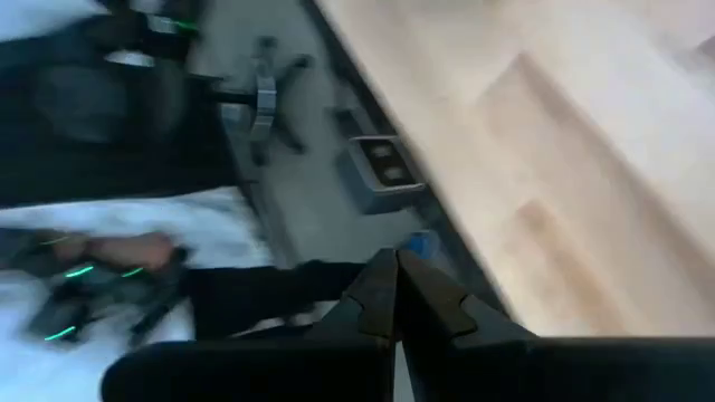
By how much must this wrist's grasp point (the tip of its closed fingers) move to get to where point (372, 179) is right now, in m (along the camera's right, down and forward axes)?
(-0.005, -0.032, 0.112)

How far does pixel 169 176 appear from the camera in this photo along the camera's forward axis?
1.921m

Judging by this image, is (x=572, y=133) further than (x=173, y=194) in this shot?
No

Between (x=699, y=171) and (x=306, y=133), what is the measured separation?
168.4 centimetres

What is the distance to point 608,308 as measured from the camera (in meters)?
0.177

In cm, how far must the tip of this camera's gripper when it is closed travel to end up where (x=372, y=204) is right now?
11.7

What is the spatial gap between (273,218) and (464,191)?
1.920 m

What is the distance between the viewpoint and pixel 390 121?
275mm

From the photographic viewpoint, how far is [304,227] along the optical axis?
182.8 centimetres

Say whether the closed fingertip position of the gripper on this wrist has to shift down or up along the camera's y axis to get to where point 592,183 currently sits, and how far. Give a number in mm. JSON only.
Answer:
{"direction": "up", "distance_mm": 28}

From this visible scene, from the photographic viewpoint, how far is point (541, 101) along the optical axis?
0.193m

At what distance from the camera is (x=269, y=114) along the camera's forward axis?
190.5cm

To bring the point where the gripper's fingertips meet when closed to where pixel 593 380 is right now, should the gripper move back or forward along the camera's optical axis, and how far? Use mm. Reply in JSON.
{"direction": "back", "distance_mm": 74}

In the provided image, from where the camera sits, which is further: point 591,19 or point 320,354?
point 591,19

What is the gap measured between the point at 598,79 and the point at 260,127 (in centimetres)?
199.2

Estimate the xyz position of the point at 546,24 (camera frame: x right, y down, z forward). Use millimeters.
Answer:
(96, -94, 189)

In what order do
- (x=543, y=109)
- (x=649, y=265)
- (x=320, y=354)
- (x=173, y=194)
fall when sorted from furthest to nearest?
(x=173, y=194)
(x=543, y=109)
(x=649, y=265)
(x=320, y=354)

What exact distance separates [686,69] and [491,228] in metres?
0.116

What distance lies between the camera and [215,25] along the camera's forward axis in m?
2.502

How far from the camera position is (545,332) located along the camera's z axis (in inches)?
7.90

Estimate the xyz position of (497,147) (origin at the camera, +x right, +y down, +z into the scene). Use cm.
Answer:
(7.9, -3.2, 21.4)

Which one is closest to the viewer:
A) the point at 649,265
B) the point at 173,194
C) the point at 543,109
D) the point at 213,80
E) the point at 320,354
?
the point at 320,354

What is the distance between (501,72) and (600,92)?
0.055 m

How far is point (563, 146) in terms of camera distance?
0.187 meters

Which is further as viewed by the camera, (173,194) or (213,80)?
(213,80)

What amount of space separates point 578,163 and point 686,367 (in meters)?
0.171

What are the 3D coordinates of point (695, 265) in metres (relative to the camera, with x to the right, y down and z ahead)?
(0.140, 0.027, 0.152)
